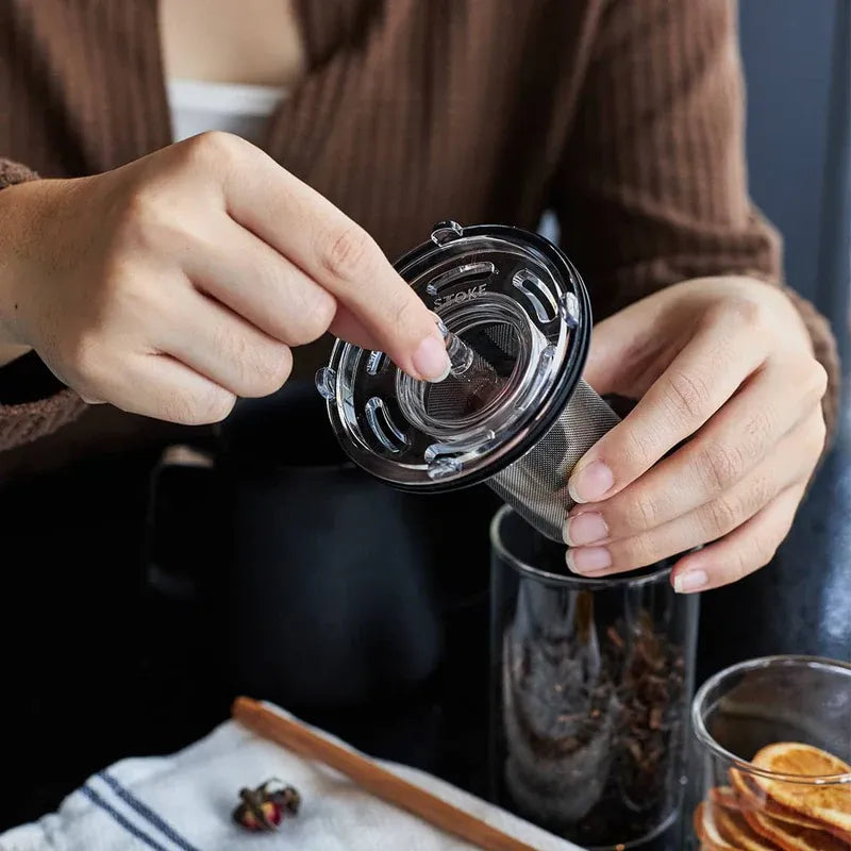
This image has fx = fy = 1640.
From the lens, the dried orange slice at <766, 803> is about 51 cm away.
